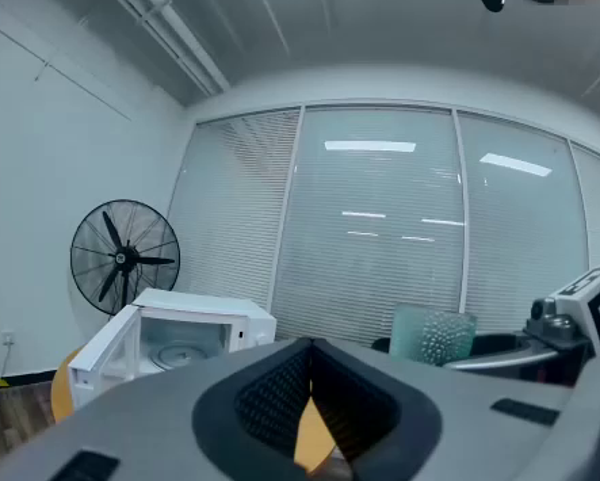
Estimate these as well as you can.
- Pick the nearer of point [298, 81] and point [310, 285].
a. point [310, 285]
b. point [298, 81]
- a
- For this image, determine the depth of point [155, 361].
a. 341mm
b. 526mm
c. 810mm
- b
- What's the distance from my viewpoint to point [458, 142]?
a. 489mm
b. 707mm
c. 1021mm
- c
- Checking: how far is point [306, 313] from my camera right now?
a. 765mm
b. 1133mm
c. 517mm
d. 1678mm
- b
- What's the distance from my viewpoint to point [218, 122]?
a. 746mm
b. 1629mm
- b
- Camera-to-point [209, 123] range?
a. 1664mm
b. 2570mm
- a
